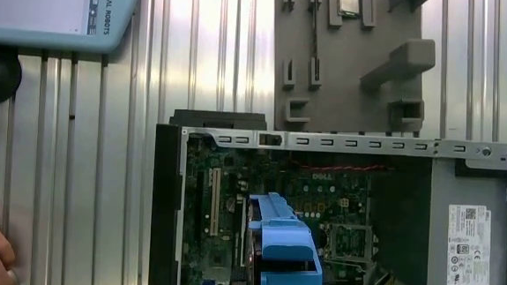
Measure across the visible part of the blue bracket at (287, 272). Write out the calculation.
Real size: about 2.1 cm
Endpoints: (261, 275), (321, 270)
Apparent size = sqrt((321 - 261)^2 + (275 - 270)^2) = 60 px
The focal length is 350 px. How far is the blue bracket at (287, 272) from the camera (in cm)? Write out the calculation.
Depth = focal length * real size / apparent size = 350 * 2.1 / 60 = 12.2 cm
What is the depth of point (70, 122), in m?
0.474
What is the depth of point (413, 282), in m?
0.356
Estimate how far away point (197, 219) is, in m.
0.455
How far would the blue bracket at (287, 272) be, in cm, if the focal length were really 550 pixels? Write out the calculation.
Depth = focal length * real size / apparent size = 550 * 2.1 / 60 = 19.2 cm
